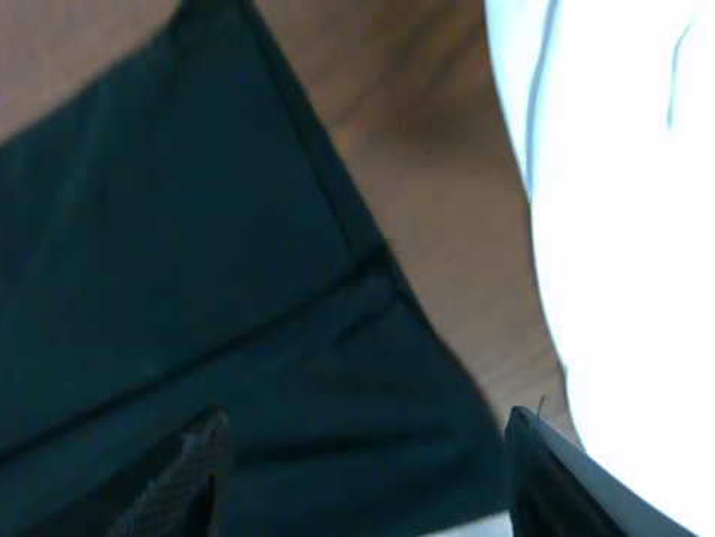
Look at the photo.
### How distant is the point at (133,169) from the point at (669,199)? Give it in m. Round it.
About 0.27 metres.

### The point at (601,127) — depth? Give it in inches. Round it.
Roughly 9 inches from the viewpoint.

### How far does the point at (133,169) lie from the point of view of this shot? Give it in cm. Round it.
Looks like 27 centimetres.

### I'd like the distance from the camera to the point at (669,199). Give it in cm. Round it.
The depth is 21 centimetres.

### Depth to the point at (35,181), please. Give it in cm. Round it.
Close to 28 centimetres.

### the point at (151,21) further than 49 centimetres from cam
No

